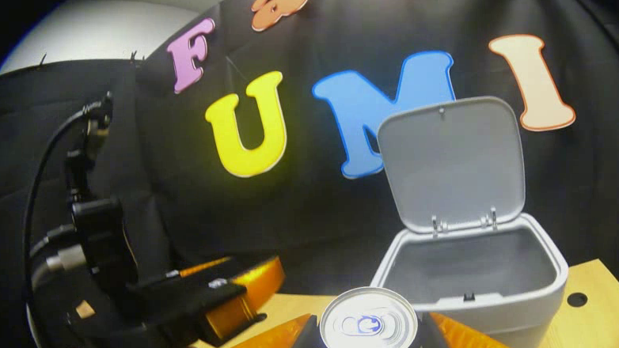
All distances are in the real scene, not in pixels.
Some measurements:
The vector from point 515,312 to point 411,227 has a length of 234mm.
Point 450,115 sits 279mm from the camera.
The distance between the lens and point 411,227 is 356mm.
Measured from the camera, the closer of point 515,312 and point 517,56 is point 515,312.
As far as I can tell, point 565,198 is 372mm from the camera.
